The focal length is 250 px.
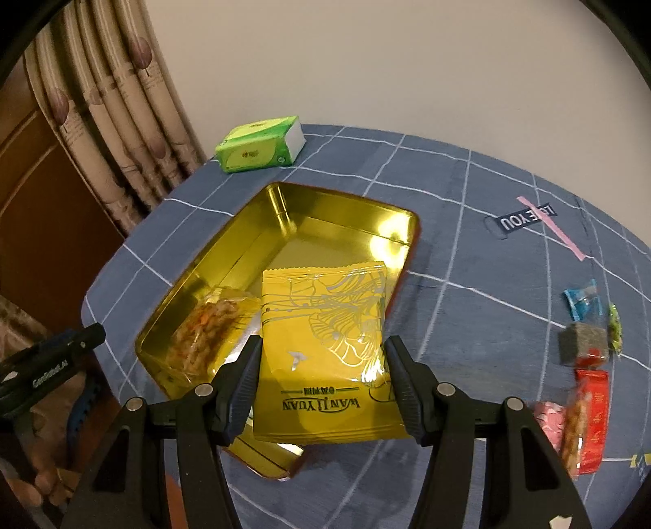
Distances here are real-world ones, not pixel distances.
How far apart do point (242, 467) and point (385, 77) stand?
0.558m

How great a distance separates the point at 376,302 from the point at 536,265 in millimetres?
231

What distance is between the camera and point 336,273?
13.7cm

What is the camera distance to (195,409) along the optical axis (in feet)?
0.204

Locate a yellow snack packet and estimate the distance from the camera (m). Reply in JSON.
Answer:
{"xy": [325, 345], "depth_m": 0.107}

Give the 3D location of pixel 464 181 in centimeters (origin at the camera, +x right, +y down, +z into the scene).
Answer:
(19.9, -13.4, 29.8)

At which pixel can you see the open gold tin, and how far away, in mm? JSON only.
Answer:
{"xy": [285, 195], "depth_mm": 279}

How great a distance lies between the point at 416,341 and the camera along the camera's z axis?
0.191m

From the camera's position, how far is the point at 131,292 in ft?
0.907

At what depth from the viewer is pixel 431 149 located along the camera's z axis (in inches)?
14.01

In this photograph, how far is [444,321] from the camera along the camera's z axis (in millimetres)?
196

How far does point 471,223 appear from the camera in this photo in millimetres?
254

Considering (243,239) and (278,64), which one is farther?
(278,64)

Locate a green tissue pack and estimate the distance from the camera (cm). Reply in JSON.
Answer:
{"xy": [261, 148], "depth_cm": 35.4}

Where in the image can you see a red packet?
(593, 418)

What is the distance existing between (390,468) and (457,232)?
23.9cm

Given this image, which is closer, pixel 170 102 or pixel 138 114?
pixel 138 114

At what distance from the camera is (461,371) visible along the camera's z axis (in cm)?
16.9

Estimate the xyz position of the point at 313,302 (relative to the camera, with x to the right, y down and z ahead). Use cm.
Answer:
(-0.5, 1.3, 12.4)

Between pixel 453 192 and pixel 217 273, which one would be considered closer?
pixel 217 273

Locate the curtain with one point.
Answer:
(122,114)

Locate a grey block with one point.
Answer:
(581, 345)

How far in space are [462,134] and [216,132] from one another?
694 mm
